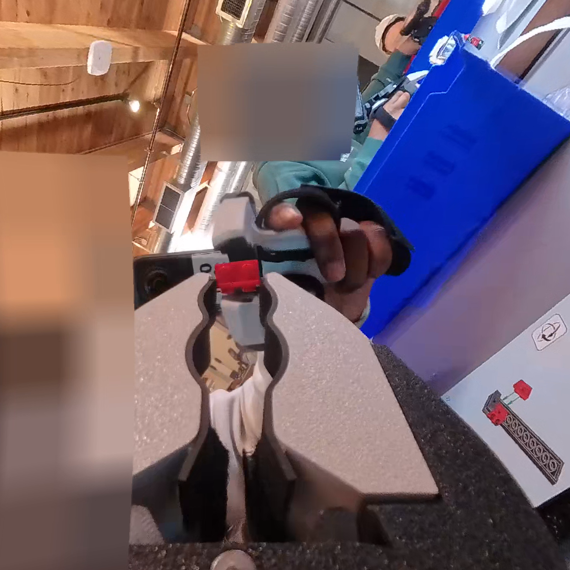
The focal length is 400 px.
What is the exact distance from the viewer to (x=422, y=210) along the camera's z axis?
37.0 cm

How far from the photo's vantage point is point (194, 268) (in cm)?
28.6

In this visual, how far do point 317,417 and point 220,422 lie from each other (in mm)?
372

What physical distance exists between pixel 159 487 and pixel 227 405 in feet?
1.248

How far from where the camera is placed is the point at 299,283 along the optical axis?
0.767ft

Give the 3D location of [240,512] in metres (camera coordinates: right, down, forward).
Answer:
(-0.047, 0.223, 0.373)

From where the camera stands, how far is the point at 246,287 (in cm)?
13.9

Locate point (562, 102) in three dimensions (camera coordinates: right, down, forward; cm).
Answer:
(23.2, -15.3, 37.6)

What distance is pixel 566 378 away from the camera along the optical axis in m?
0.184

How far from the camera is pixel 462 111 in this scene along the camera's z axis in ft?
1.057

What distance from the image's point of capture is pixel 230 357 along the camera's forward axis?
2698 millimetres

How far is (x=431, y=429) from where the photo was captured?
3.04 inches

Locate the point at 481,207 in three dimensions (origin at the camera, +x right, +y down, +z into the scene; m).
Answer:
(0.162, -0.064, 0.360)

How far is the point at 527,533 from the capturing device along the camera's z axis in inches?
2.44

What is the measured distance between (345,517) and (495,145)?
1.117 ft
